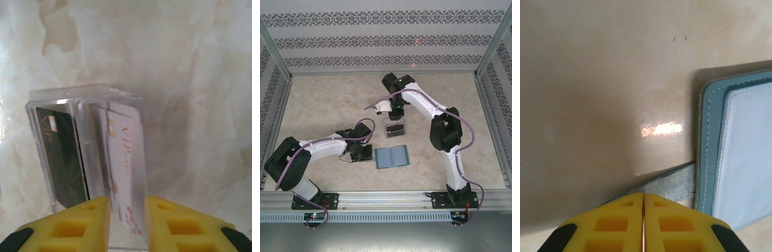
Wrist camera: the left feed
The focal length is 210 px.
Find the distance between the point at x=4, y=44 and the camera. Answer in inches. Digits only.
5.9
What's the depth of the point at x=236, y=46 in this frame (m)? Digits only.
0.159
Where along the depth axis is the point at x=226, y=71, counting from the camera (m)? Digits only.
0.164
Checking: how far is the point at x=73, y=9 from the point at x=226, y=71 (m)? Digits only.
0.125
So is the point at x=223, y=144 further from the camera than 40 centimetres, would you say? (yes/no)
No
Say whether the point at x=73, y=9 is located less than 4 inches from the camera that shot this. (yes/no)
No
